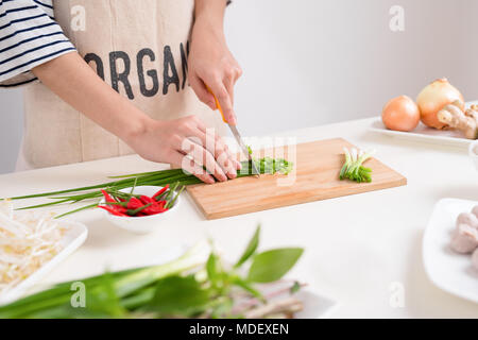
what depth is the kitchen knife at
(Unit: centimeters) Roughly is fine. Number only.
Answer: 107
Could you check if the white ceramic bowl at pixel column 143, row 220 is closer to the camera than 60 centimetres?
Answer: no
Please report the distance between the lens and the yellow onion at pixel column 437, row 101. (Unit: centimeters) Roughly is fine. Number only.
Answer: 118
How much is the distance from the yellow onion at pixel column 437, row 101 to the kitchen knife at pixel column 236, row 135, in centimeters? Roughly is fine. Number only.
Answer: 35
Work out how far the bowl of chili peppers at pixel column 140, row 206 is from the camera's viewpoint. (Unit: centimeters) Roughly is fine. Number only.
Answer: 89
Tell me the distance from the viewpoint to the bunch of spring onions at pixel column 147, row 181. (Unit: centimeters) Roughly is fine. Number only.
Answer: 100
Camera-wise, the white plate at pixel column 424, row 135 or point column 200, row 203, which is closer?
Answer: point column 200, row 203
